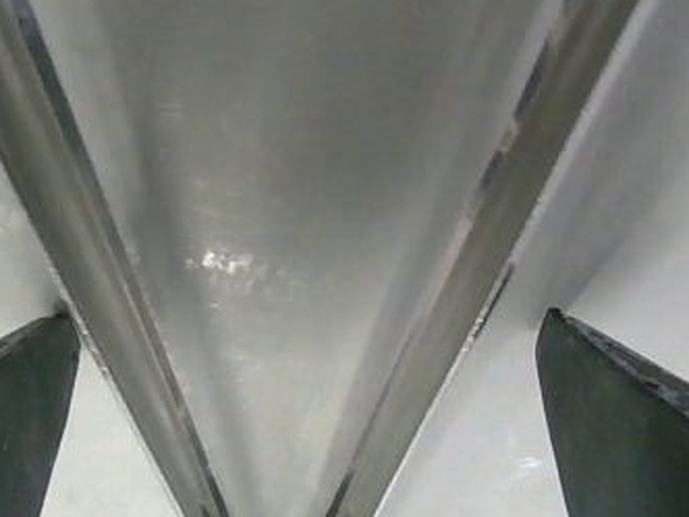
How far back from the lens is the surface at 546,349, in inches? The depth is 5.8 inches.
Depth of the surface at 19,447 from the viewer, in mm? Around 121 millimeters.
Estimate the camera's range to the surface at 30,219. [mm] 131 millimeters, roughly.
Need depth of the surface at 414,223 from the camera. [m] The depth is 0.138 meters.
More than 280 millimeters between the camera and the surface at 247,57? No
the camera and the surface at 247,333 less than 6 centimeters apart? No
